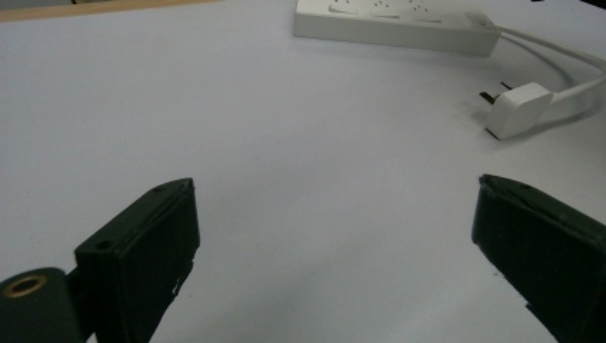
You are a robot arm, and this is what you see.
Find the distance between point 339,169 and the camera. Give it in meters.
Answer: Maybe 0.199m.
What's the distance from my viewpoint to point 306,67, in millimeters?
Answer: It's about 283mm away.
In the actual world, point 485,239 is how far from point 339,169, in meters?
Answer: Best guess: 0.119m.
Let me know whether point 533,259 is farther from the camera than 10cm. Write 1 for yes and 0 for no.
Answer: 0
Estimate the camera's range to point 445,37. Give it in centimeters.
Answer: Approximately 31.8cm.
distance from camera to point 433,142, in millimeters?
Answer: I'd say 225mm.
